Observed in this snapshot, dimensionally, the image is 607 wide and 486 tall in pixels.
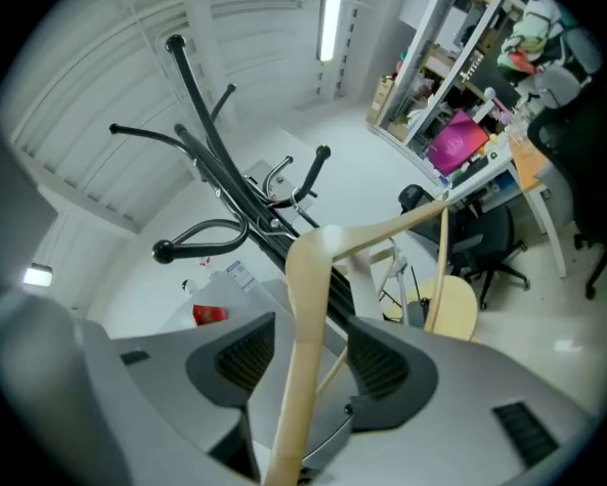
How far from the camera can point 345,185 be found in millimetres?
1194

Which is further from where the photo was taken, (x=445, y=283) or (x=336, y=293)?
(x=445, y=283)

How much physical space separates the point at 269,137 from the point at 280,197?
26.91 inches

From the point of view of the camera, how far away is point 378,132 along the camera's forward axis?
1581mm

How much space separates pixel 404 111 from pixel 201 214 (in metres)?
2.90

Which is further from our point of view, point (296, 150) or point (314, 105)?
point (314, 105)

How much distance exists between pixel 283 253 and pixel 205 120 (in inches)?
7.17

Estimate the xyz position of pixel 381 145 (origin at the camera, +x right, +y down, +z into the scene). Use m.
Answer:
(0.942, -1.189, 1.551)

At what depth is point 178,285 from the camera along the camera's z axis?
1053 millimetres

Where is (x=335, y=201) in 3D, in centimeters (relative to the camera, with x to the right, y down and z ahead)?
(24.0, -32.0, 113.0)

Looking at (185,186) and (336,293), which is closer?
(336,293)

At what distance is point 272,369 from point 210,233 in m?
1.00

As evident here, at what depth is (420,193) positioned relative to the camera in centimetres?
111.8

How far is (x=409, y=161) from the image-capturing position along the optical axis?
1539 millimetres

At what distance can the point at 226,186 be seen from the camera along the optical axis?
0.20m

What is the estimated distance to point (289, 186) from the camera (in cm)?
110.4

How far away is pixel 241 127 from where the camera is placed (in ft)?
4.20

